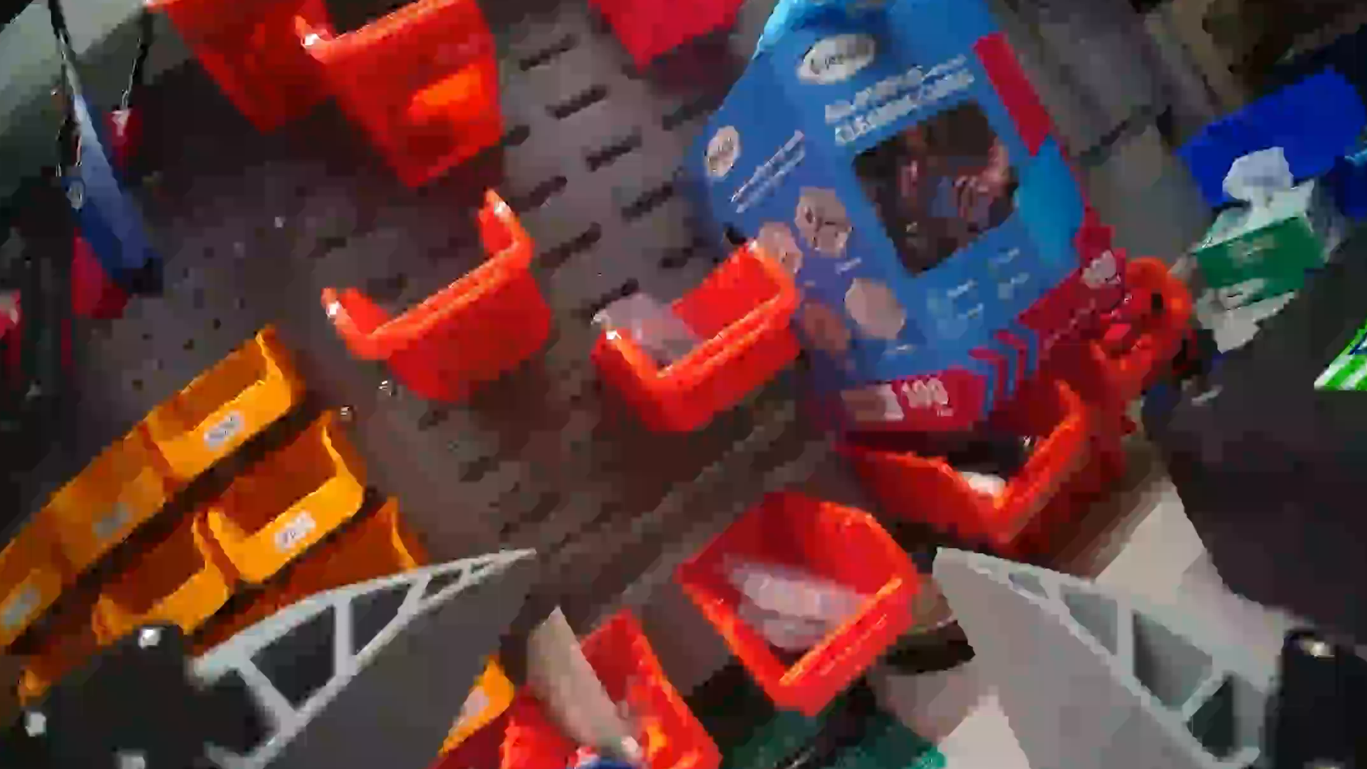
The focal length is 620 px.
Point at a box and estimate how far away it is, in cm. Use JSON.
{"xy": [883, 146], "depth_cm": 33.1}
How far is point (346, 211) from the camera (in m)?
0.435
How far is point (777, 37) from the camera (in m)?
0.315
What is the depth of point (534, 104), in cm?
47.9
